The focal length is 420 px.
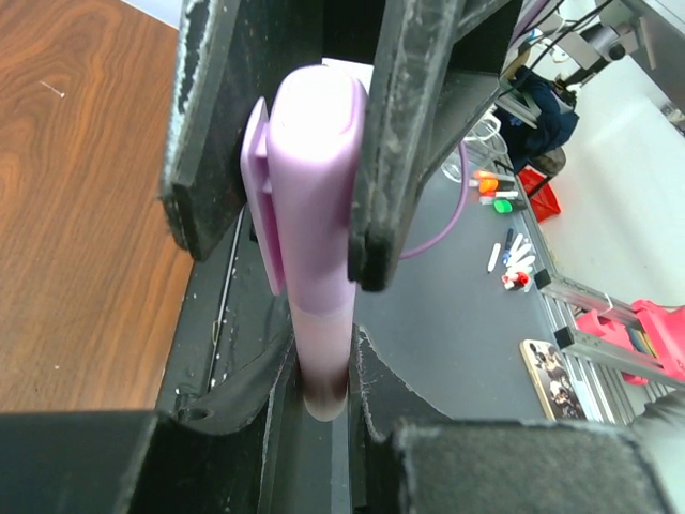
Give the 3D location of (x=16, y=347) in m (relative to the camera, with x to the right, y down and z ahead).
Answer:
(-0.229, 0.060, 0.284)

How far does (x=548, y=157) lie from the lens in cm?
154.9

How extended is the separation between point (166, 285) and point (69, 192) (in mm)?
120

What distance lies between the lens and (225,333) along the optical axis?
37.1cm

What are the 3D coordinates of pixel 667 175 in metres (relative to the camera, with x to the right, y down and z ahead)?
(1.617, -0.434, 2.097)

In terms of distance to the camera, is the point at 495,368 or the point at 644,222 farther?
the point at 644,222

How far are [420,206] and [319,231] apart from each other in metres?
0.602

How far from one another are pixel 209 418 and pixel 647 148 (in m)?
2.792

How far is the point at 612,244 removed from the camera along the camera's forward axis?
7.363 feet

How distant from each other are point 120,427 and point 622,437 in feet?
0.134

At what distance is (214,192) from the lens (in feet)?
0.197

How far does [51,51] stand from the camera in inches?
17.49

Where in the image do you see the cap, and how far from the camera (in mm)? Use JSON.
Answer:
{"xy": [313, 182], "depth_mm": 58}

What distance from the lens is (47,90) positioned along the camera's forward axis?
1.356 feet

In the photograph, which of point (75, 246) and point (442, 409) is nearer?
point (75, 246)

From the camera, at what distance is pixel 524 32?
0.610 m

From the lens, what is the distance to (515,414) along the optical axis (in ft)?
1.658

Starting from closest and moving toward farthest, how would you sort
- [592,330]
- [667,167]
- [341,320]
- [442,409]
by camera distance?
[341,320] → [442,409] → [592,330] → [667,167]
